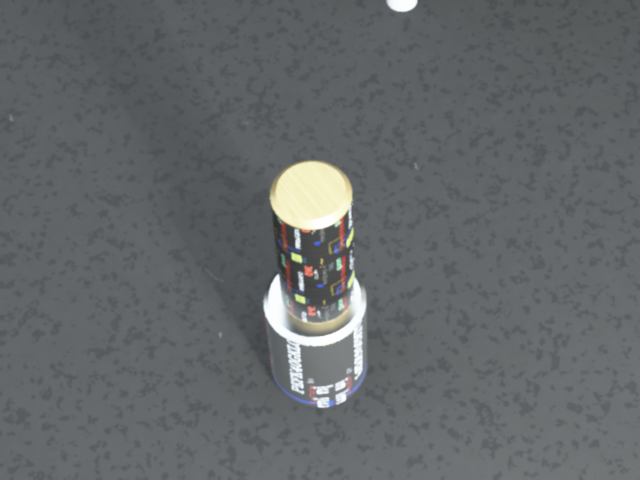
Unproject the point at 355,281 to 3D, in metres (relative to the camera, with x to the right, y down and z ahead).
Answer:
(0.026, 0.030, 1.087)

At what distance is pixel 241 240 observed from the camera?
4.061ft

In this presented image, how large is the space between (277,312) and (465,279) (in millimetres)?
202

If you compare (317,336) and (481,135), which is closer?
(317,336)

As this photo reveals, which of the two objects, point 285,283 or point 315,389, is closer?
point 285,283

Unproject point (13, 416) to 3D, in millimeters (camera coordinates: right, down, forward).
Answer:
(-236, 136, 1160)

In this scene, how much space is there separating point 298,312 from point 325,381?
0.080 metres

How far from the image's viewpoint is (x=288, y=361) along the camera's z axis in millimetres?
1100

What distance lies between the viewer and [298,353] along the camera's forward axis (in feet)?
3.542

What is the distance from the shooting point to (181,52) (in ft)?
4.410

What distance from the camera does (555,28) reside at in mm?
1345

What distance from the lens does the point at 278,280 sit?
1.089m

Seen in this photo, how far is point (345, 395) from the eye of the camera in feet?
3.763

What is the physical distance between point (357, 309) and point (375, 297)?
132 mm

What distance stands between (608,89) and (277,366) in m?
0.404

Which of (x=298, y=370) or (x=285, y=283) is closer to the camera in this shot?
(x=285, y=283)

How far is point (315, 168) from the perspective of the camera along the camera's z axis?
97.7cm
